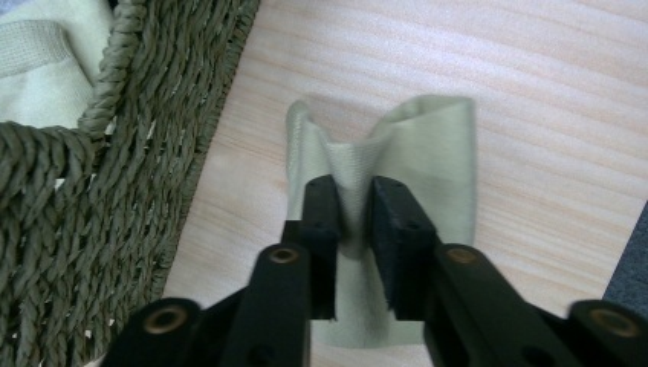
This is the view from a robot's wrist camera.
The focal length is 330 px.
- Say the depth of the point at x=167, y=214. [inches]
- 5.5 in
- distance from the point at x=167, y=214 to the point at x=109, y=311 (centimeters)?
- 4.2 cm
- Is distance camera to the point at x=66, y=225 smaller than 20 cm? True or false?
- true
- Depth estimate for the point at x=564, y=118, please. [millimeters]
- 133 mm
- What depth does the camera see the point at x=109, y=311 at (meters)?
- 0.127 m
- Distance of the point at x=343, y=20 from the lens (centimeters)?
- 14.3 cm
